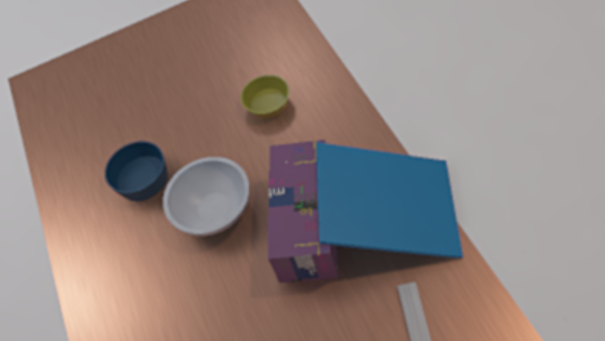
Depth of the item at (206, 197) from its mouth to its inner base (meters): 0.027 meters
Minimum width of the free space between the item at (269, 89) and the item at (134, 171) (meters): 0.103 meters
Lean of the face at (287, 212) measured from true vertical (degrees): 90 degrees
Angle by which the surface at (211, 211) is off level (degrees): 0 degrees
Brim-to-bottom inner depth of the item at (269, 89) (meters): 0.016 meters
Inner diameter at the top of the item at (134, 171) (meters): 0.064 meters
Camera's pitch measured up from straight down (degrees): 34 degrees
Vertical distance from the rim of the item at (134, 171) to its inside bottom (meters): 0.023 meters
